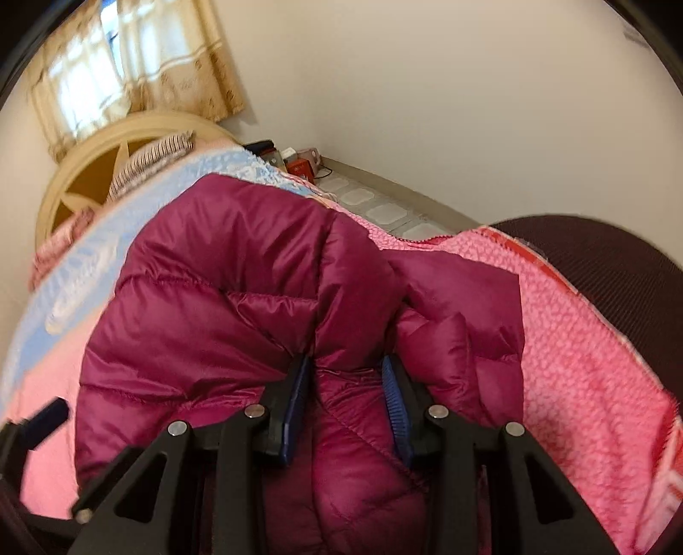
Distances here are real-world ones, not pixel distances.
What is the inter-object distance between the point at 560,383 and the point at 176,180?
38.35 inches

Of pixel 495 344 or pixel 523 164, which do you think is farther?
pixel 523 164

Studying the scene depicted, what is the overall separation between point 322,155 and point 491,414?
2030 mm

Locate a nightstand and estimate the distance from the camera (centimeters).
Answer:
(297, 164), 156.4 centimeters

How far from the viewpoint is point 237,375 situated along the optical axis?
0.358 ft

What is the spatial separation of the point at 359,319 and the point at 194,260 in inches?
3.53

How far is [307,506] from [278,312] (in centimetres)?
8.4

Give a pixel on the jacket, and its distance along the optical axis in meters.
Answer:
(239,273), 0.123 meters

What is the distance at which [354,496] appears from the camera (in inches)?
2.86

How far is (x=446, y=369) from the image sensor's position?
0.10 metres

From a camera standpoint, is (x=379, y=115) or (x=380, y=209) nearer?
(x=379, y=115)

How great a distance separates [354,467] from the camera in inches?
3.26

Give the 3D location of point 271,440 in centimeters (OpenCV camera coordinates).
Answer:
(-2.1, 4.4, 6.5)

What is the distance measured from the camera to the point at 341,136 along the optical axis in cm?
145.7

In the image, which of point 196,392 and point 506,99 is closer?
point 196,392

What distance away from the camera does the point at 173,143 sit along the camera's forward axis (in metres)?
1.03

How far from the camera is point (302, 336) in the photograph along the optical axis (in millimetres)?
119

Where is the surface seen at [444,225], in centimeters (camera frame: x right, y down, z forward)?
(49.1, -32.7, 119.4)

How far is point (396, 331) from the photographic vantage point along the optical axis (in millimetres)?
125
